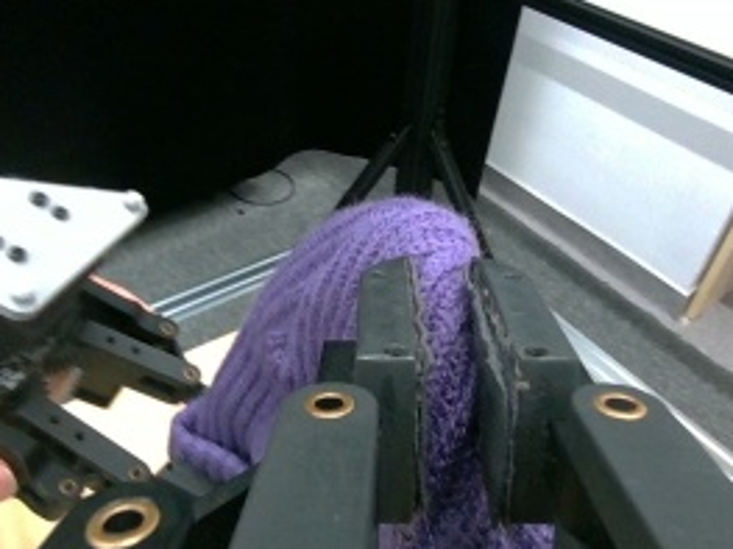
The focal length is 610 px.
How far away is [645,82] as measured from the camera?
1334 millimetres

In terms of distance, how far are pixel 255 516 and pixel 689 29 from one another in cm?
145.0

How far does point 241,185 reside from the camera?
1.90m

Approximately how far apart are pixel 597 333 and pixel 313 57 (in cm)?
107.9

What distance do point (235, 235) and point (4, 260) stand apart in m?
1.57

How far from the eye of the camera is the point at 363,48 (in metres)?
1.77

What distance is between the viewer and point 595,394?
72 millimetres

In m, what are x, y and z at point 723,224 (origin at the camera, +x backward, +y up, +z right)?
(-1.319, 0.113, 0.799)

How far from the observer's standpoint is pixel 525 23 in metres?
1.55

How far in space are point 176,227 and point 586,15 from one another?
3.926 ft

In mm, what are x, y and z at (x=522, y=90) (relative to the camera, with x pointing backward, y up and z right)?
(-1646, 507, 431)

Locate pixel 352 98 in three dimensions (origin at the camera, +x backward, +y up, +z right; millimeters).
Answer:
(-1870, 543, -41)

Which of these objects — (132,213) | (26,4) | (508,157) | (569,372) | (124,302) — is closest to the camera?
(569,372)

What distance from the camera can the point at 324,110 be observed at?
1.86 meters

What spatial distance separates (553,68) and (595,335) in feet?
2.25

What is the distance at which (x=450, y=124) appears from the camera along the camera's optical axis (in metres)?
1.54

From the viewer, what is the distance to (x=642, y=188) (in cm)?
145.1

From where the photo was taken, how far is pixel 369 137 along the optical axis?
6.487 feet

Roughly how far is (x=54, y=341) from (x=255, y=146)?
5.334 feet

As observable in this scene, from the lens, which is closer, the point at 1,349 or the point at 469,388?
the point at 469,388

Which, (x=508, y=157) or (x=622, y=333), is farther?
(x=508, y=157)

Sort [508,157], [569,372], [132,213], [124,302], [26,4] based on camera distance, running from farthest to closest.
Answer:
[508,157] > [26,4] > [124,302] > [132,213] > [569,372]
